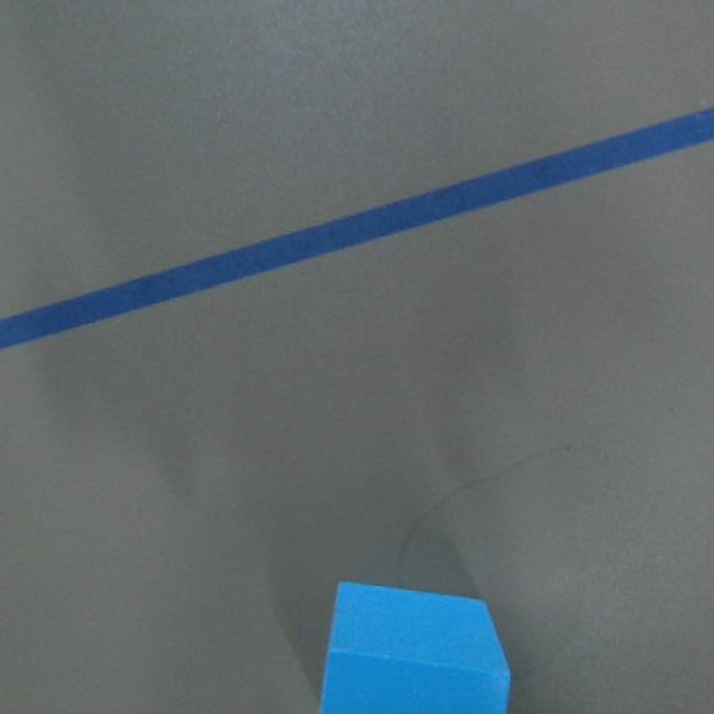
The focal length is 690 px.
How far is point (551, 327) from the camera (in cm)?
22.7
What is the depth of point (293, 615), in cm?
23.9
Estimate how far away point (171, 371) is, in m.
0.236
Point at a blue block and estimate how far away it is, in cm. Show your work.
Pixel: (409, 653)
Edges: (329, 648), (502, 648)
Apparent size = 502 - 329 = 173 px
True size ≈ 5.0 cm
Distance = focal length · true size / apparent size = 690 · 5.0 / 173 = 19.9 cm
